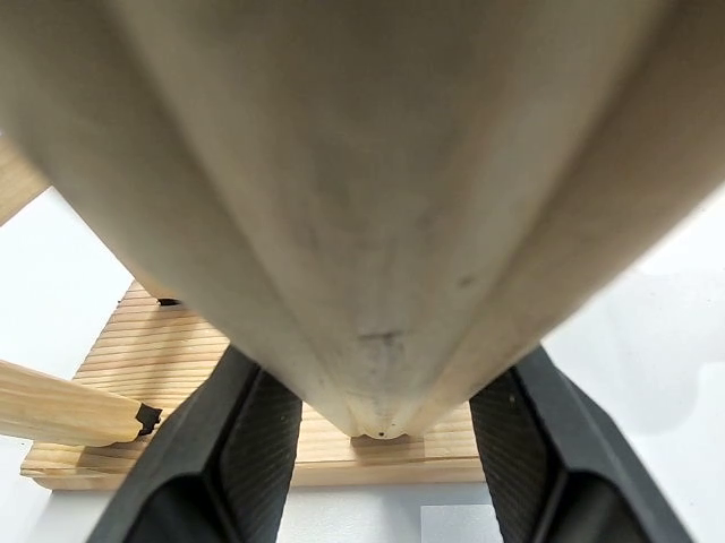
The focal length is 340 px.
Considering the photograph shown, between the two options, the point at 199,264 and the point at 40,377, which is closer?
the point at 199,264

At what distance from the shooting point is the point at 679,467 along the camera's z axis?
0.15 metres

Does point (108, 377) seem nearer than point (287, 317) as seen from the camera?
No

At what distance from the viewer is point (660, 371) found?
0.18 meters

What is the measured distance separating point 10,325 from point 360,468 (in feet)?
0.99

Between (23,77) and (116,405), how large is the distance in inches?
6.39

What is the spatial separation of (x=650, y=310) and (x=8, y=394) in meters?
0.30

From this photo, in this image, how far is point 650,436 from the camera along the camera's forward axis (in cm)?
15.8

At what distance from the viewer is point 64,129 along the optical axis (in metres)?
0.03

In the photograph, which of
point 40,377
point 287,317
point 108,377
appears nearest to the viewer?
point 287,317

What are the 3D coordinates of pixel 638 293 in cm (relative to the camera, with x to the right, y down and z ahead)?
(15.7, -0.1, 20.6)

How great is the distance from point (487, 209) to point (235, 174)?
0.03m

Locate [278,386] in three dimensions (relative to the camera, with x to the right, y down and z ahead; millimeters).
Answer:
(-20, 19, 70)

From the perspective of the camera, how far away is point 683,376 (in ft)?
0.57

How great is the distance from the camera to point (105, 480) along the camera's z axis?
0.500 ft

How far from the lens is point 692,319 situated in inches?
7.48

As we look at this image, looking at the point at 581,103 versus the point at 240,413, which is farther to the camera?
the point at 240,413

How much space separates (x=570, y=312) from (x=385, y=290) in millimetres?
29

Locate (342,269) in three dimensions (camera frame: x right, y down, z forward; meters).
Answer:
(-0.004, -0.003, 0.041)

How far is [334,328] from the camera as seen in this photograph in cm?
5.1

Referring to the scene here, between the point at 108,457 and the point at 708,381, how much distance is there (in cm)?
28.7

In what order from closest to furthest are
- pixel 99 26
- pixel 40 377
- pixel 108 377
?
pixel 99 26 < pixel 40 377 < pixel 108 377

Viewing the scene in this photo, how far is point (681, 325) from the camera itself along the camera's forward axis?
18.9 cm
